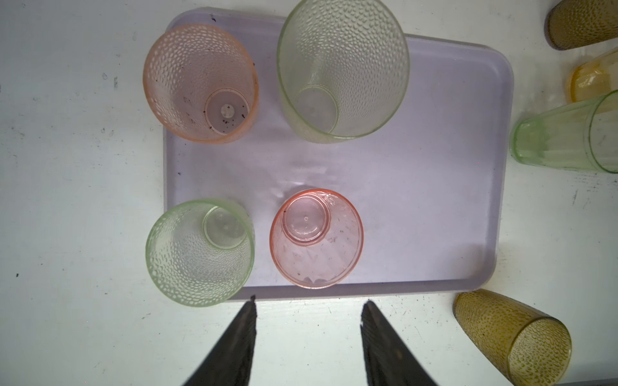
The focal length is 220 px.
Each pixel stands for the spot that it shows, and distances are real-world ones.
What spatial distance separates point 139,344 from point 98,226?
125 mm

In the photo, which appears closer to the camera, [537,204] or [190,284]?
[190,284]

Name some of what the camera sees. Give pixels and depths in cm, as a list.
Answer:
- lavender tray [417,200]: 25.9 cm

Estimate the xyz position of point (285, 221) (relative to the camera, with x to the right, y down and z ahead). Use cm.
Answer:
(-2.4, 3.4, 23.9)

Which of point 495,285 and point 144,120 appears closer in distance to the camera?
point 144,120

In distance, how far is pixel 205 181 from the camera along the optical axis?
0.225 meters

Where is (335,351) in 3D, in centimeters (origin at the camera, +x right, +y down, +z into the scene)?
(3.3, 18.6, 26.4)

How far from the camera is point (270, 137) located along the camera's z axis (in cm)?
23.1

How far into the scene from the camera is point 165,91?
6.32 inches

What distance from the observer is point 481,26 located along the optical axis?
256 mm

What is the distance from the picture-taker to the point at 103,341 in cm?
22.7

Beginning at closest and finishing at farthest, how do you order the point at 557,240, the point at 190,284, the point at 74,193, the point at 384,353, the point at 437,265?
the point at 384,353, the point at 190,284, the point at 74,193, the point at 437,265, the point at 557,240

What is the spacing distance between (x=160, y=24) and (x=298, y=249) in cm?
25.2

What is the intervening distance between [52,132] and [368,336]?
1.016 ft

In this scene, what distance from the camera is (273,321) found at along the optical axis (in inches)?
9.87

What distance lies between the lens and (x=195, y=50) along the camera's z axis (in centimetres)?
16.1

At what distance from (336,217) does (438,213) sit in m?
0.134

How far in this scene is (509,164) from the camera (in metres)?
0.276
